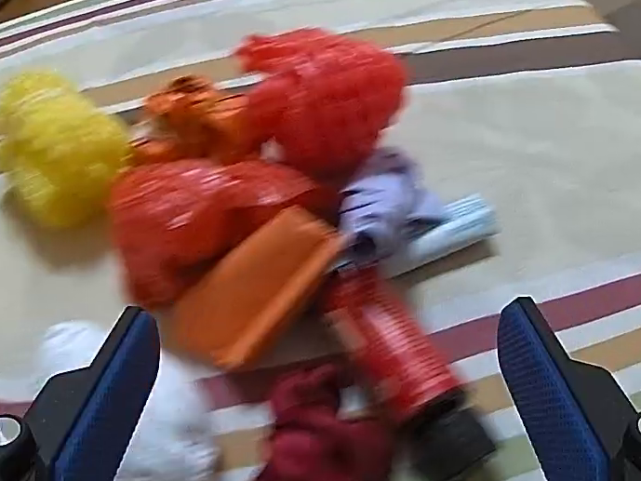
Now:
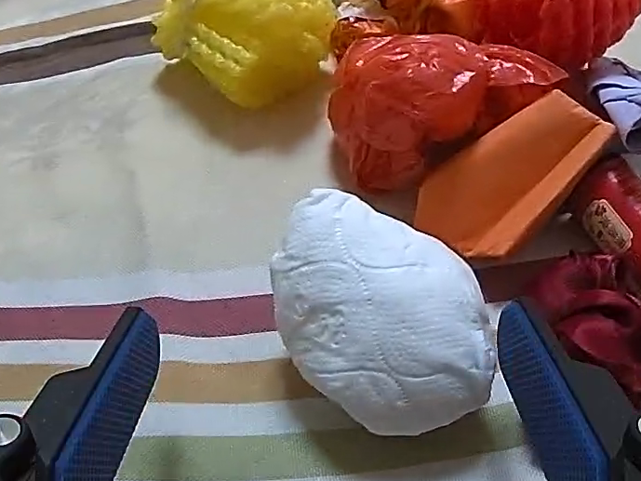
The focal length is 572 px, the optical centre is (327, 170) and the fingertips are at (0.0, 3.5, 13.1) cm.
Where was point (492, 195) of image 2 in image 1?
[236, 310]
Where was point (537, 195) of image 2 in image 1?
[269, 311]
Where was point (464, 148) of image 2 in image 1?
[214, 265]
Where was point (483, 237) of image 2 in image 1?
[232, 347]
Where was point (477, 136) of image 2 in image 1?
[224, 253]
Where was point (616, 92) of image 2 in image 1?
[357, 200]
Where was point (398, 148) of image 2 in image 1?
[151, 272]
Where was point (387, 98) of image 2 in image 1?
[133, 230]
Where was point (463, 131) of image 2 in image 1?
[208, 253]
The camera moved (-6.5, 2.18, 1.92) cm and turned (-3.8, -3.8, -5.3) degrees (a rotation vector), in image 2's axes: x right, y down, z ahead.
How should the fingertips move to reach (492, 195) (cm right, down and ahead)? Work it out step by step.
In image 1: (236, 310)
Lens distortion: small
Without the rotation = (236, 310) rotated by (3.8, 3.8, 5.3) degrees = (265, 262)
Shift in x = 265 - 492 = -227 px
Pixels from centre = 265 - 327 = -62 px
Depth = (focal length * move right - pixels from centre * move ahead) / shift = (572 * (-6.5) - (-62) * 1.92) / (-227) = (-3718 - (-119.04)) / (-227) = -3598.96 / (-227) = 15.9 cm
Right of the camera = (x - centre x) * depth / focal length = (492 - 327) * 15.9 / 572 = 4.6 cm
Down from the camera = (y - centre y) * depth / focal length = (195 - 170) * 15.9 / 572 = 0.7 cm
Offset = (right, down, depth) - fingertips = (4.6, 0.7, 15.9) - (0.0, 3.5, 13.1) = (4.6, -2.8, 2.8) cm
Would closing now pinch that exact spot? no
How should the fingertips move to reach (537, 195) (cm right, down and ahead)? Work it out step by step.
In image 1: (269, 311)
Lens distortion: small
Without the rotation = (269, 311) rotated by (3.8, 3.8, 5.3) degrees = (297, 267)
Shift in x = 297 - 537 = -240 px
Pixels from centre = 297 - 327 = -30 px
Depth = (focal length * move right - pixels from centre * move ahead) / shift = (572 * (-6.5) - (-30) * 1.92) / (-240) = (-3718 - (-57.6)) / (-240) = -3660.4 / (-240) = 15.3 cm
Right of the camera ~ 5.9 cm
Down from the camera ~ 0.7 cm
Offset = (right, down, depth) - fingertips = (5.9, 0.7, 15.3) - (0.0, 3.5, 13.1) = (5.9, -2.8, 2.2) cm
Would closing now pinch that exact spot? no
